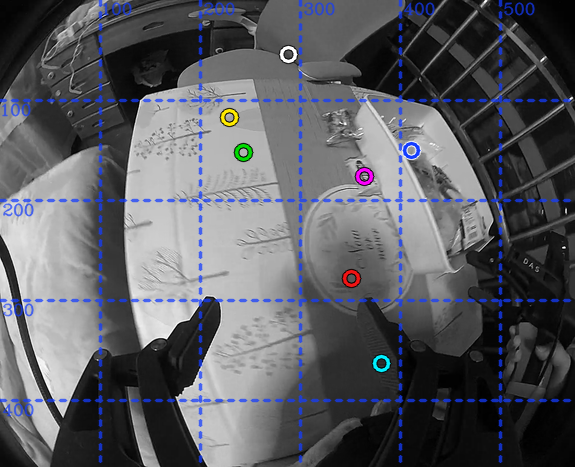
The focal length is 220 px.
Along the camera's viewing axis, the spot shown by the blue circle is 32.3 cm out.
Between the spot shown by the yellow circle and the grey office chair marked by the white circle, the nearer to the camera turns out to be the spot shown by the yellow circle.
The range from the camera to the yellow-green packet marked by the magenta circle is 33.5 cm.
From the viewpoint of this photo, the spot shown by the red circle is 30.7 cm away.
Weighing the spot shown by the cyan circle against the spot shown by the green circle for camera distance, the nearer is the spot shown by the cyan circle.
